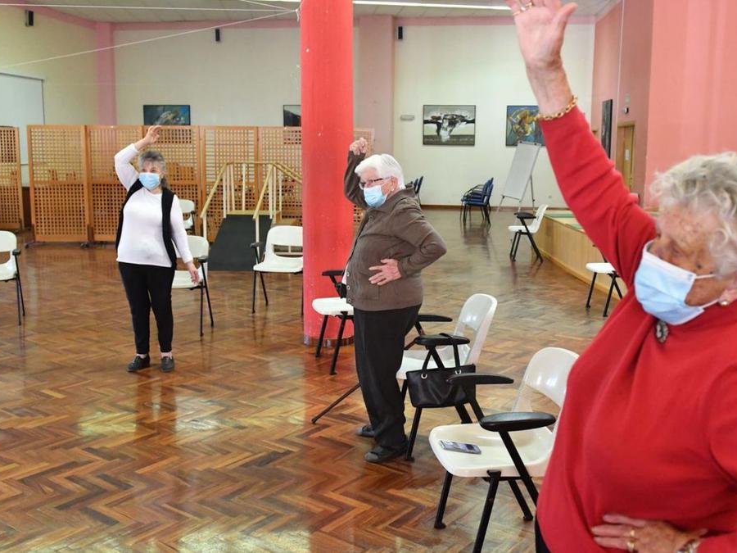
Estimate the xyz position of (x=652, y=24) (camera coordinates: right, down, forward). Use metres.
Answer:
(4.77, -4.25, 12.66)

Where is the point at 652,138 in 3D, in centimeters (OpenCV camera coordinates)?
(487, -238, 1290)

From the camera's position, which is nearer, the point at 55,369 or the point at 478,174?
the point at 55,369

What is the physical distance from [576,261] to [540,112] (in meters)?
8.79

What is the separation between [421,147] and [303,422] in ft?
50.7

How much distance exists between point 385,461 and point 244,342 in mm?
2795

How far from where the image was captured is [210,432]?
14.6 feet

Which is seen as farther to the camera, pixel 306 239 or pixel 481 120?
pixel 481 120

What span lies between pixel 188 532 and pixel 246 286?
239 inches

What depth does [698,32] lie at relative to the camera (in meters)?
12.5

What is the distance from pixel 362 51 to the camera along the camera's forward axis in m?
18.6

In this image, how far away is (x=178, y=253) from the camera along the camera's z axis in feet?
19.1

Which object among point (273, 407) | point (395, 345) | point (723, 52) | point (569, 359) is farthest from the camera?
point (723, 52)

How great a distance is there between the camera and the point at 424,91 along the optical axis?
62.4 ft

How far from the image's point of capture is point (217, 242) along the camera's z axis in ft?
35.7

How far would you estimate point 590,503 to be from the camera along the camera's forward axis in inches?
54.9

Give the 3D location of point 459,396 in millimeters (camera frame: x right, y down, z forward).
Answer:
(426, 557, 3557)

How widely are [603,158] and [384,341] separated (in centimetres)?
256

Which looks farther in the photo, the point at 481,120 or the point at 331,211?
the point at 481,120

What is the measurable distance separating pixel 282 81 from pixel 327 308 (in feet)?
49.6

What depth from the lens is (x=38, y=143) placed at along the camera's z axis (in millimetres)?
13093

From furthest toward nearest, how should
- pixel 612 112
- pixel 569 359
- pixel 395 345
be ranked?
pixel 612 112 > pixel 395 345 > pixel 569 359

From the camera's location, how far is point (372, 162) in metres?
4.07
